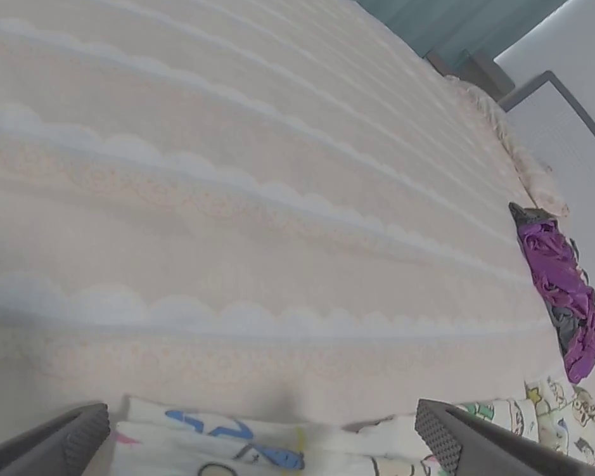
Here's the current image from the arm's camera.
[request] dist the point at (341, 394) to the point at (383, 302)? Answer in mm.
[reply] It comes to 75 millimeters.
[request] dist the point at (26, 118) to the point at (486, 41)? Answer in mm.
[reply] It comes to 2260 millimeters.
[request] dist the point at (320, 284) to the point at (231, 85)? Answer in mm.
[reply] It comes to 155 millimeters.
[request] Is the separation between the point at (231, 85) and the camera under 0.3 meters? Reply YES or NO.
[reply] YES
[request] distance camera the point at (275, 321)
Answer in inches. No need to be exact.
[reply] Roughly 6 inches.
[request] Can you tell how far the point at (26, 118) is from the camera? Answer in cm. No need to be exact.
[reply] It's roughly 11 centimeters from the lens.
